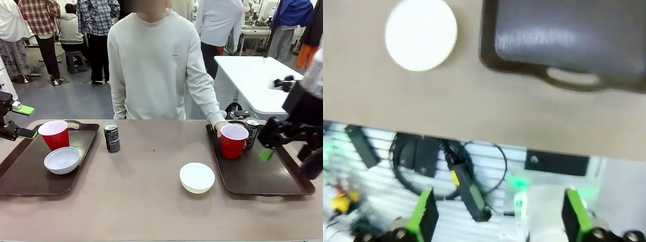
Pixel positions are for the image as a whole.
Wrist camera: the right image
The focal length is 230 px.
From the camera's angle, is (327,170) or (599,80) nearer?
(599,80)

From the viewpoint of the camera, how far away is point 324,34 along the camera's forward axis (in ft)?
1.27

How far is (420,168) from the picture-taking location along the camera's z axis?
0.59 m

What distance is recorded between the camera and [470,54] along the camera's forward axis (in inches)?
13.79

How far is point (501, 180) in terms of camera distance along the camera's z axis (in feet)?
1.85

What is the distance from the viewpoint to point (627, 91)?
29.1 centimetres

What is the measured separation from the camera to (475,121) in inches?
15.00

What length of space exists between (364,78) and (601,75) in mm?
417

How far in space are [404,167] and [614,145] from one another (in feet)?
1.68

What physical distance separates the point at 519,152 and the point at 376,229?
0.61 meters

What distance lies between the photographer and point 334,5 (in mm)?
366

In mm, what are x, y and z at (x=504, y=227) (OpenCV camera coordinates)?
(52, 290, 583)

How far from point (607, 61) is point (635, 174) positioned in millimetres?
1259

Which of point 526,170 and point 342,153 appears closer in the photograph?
point 526,170

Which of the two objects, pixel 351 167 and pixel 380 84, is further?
pixel 351 167

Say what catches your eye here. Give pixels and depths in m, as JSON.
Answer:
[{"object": "bowl", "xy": [421, 33], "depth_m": 0.310}]

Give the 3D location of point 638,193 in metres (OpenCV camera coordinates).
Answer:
(1.025, 0.478, 1.241)

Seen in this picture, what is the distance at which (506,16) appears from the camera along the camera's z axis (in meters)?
0.32
